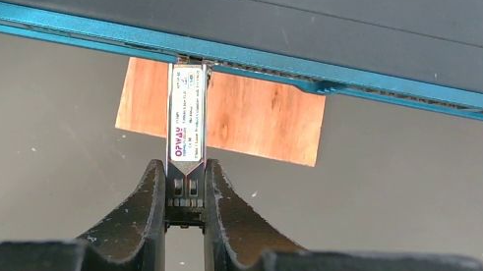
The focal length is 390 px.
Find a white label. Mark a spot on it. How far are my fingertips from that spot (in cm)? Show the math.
Where the fingertips would meet: pixel (188, 167), depth ≈ 14.9 cm
White label: pixel (186, 87), depth ≈ 12.9 cm
Forward = object depth - fingertip depth = 12.9 - 14.9 = -2.0 cm
Right of the fingertips ≈ 0.0 cm
Down from the fingertips ≈ -2.9 cm
Total distance = √(forward² + right² + down²) = √((-2.0)² + 0.0² + (-2.9)²) = 3.5 cm
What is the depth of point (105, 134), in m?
0.41
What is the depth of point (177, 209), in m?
0.13
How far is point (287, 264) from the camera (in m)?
0.04
